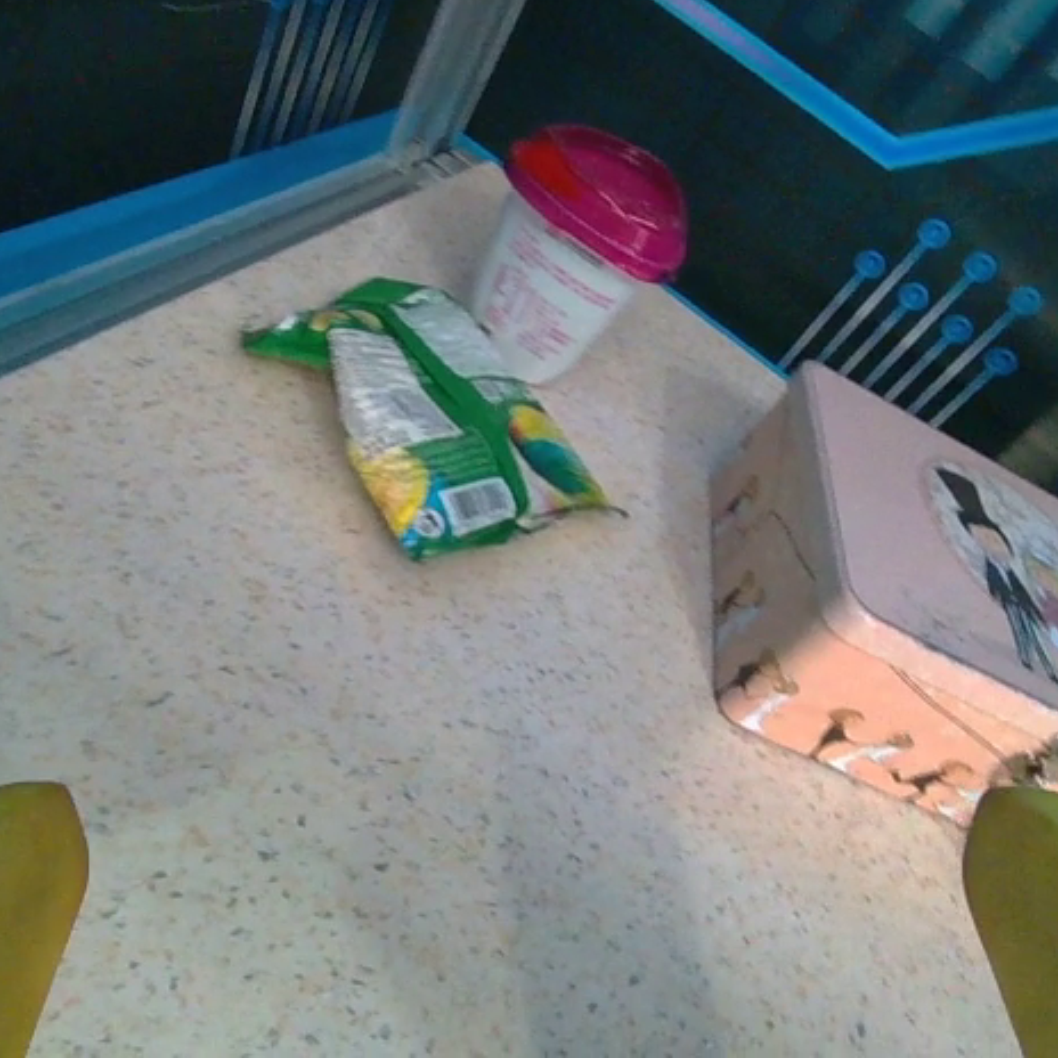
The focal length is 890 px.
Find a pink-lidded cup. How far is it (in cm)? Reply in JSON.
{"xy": [591, 226], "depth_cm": 40.1}
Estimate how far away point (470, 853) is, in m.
0.29
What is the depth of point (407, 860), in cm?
28.0
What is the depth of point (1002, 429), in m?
0.62
